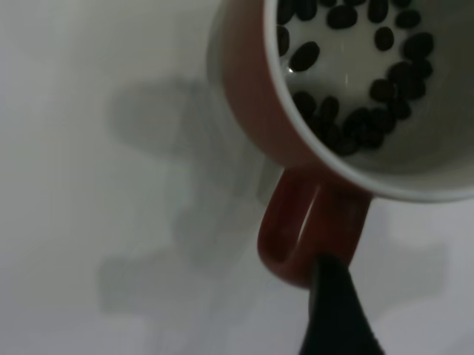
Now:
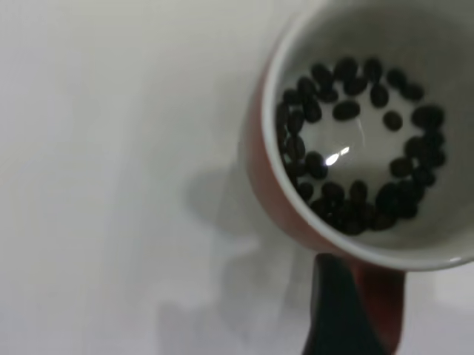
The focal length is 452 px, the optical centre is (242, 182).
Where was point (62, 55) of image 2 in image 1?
out of view
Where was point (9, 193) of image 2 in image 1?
out of view
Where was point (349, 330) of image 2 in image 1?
on the gripper
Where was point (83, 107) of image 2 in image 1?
out of view
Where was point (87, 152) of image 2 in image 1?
out of view
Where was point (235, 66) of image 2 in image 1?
out of view
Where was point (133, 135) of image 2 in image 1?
out of view
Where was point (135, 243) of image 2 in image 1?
out of view
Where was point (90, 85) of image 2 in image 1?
out of view
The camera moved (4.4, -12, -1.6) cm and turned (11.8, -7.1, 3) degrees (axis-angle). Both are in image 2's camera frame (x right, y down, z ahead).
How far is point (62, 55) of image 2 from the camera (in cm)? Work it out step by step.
Match in image 1: out of view, so can't triangulate
Depth: about 23.1 cm
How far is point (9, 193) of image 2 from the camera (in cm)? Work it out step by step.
Match in image 1: out of view, so can't triangulate
Depth: about 22.6 cm
